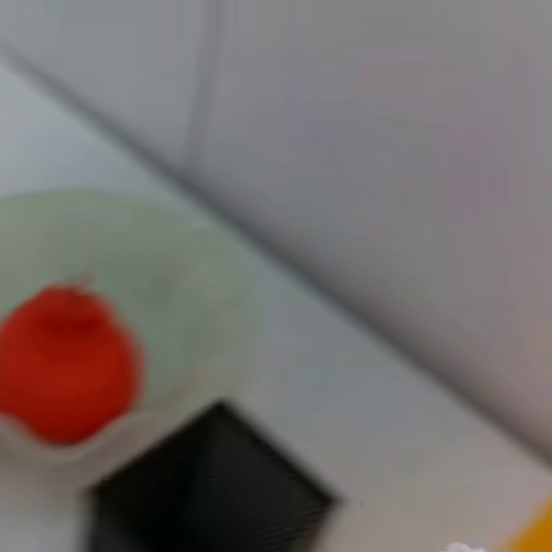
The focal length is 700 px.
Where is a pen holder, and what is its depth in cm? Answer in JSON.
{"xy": [211, 498], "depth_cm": 33.3}
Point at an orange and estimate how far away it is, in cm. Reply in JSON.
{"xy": [59, 364], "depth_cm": 38.2}
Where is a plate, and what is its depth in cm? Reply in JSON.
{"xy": [184, 290], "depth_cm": 49.2}
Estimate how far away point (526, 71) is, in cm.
41.3
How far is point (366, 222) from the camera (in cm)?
53.5
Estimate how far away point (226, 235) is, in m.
0.524
